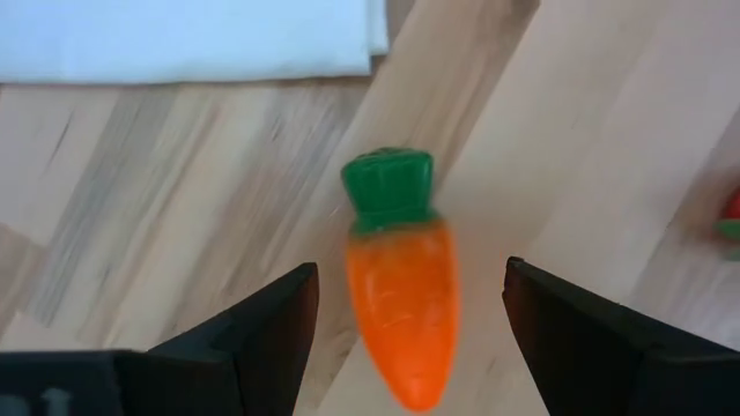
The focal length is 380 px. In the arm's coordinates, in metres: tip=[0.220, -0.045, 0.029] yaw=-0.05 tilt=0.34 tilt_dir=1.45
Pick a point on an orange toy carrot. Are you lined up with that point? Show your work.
Orange toy carrot: at (398, 294)
Spot straight below the gripper: (402, 268)
Offset right in the picture ≈ -0.002 m
Offset up in the picture ≈ -0.009 m
Picture right, in the arm's axes = (cos(yaw), sin(yaw)) = (cos(-0.05), sin(-0.05)) = (0.999, -0.050)
Picture up, in the arm's axes = (-sin(yaw), cos(yaw)) = (0.050, 0.999)
Move = offset right × picture right + offset up × picture up = -0.002 × (0.999, -0.050) + (-0.009) × (0.050, 0.999) = (-0.002, -0.009) m
Goal = tip + move = (0.220, -0.045) + (-0.002, -0.009) = (0.218, -0.054) m
Distance to move = √((-0.002)² + (-0.009)²) = 0.009 m
Lined up (within 0.02 m)? 0.009 < 0.02, so yes
